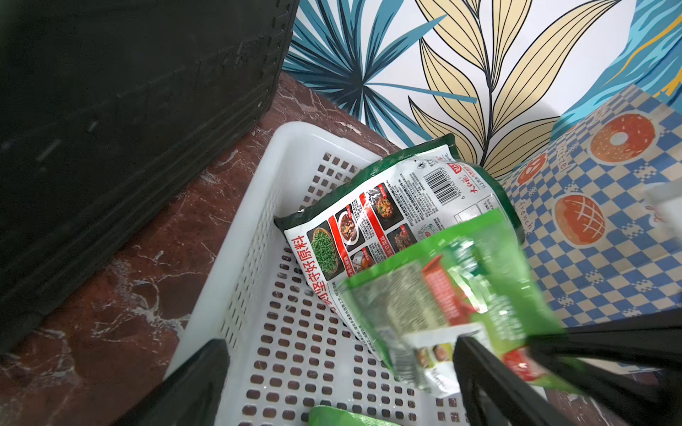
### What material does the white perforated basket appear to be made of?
The white basket appears to be made of plastic.

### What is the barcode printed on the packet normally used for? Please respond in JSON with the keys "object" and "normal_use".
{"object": "barcode", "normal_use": "identifying a product when it is scanned"}

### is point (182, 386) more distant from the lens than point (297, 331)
no

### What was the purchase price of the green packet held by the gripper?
The photo cannot show this.

